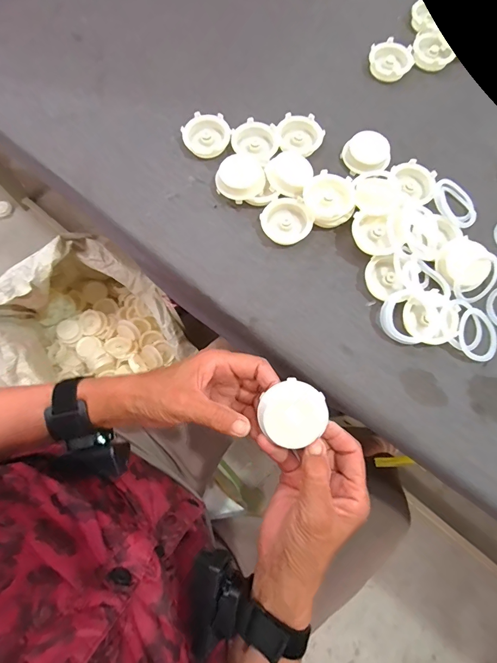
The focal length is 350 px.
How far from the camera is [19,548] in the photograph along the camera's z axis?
0.675 ft

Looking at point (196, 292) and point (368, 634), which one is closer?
point (196, 292)

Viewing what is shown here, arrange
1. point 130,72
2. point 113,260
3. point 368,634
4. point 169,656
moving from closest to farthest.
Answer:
1. point 169,656
2. point 130,72
3. point 113,260
4. point 368,634

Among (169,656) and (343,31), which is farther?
(343,31)

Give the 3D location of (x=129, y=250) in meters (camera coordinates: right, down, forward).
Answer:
(-0.153, -0.104, 0.446)

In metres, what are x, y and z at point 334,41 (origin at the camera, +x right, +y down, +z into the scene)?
(0.126, -0.424, 0.508)

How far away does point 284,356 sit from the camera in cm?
37.6

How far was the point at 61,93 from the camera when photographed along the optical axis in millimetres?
478

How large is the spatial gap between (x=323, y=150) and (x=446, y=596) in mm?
1158

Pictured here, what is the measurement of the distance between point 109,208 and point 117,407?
0.250 metres

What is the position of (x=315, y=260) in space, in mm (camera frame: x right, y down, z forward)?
(78, -83, 406)

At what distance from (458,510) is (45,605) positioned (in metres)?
1.053

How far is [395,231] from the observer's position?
14.81 inches

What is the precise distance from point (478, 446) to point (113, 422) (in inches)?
14.42

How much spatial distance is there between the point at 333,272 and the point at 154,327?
1.790ft

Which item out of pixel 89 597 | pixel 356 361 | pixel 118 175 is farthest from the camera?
pixel 118 175

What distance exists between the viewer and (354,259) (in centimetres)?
40.4

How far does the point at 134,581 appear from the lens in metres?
0.252

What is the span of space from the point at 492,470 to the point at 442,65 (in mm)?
517

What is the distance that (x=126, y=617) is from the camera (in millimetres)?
236

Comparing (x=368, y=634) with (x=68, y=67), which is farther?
(x=368, y=634)

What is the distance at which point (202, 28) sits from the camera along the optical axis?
489mm

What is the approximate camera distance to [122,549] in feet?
0.876
